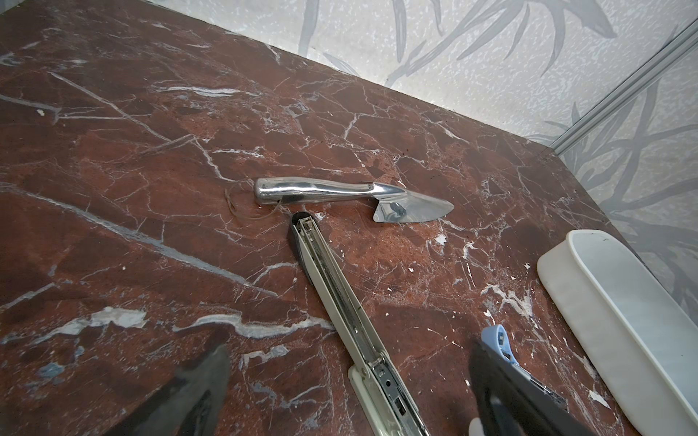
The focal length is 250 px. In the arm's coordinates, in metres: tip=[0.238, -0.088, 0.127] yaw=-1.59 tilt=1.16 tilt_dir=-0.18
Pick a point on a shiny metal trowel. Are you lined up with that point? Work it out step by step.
Shiny metal trowel: pixel (403, 206)
Going straight down, the gripper lands at: (285, 391)
Error right in the image ≈ 0.121 m
Error up in the image ≈ 0.191 m
Image right, in the arm's axes = (cos(yaw), sin(yaw)) = (cos(-1.59), sin(-1.59)) = (-0.019, -1.000)
Image up, in the arm's axes = (-sin(yaw), cos(yaw)) = (1.000, -0.019)
Move = error right × image right + error up × image up = 0.121 × (-0.019, -1.000) + 0.191 × (1.000, -0.019) = (0.189, -0.125) m
Goal = tip + move = (0.238, -0.088) + (0.189, -0.125) = (0.427, -0.213) m
Distance to move = √(0.189² + (-0.125)²) = 0.227 m
Lined up (within 0.02 m)? 0.227 ≥ 0.02, so no
